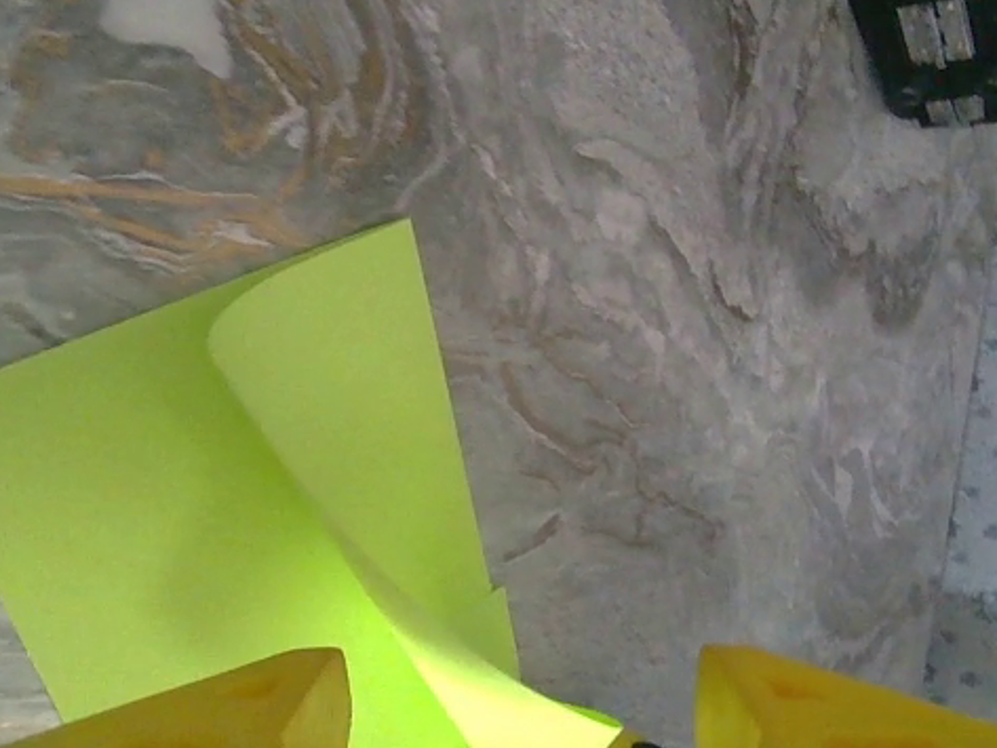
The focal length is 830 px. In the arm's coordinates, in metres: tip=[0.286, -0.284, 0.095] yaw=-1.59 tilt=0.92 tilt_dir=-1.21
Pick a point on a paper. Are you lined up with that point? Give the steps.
Paper: at (157, 550)
Going straight down, the gripper lands at: (169, 542)
Gap right in the picture ≈ -0.003 m
Gap up in the picture ≈ -0.001 m
Picture right, in the arm's axes = (cos(yaw), sin(yaw)) = (cos(-1.59), sin(-1.59)) = (-0.019, -1.000)
Picture up, in the arm's axes = (-sin(yaw), cos(yaw)) = (1.000, -0.019)
Move = gap right × picture right + gap up × picture up = -0.003 × (-0.019, -1.000) + (-0.001) × (1.000, -0.019) = (-0.001, 0.003) m
Goal = tip + move = (0.286, -0.284) + (-0.001, 0.003) = (0.285, -0.281) m
Length of the move = √((-0.001)² + 0.003²) = 0.003 m
Lined up (within 0.02 m)? 0.003 < 0.02, so yes
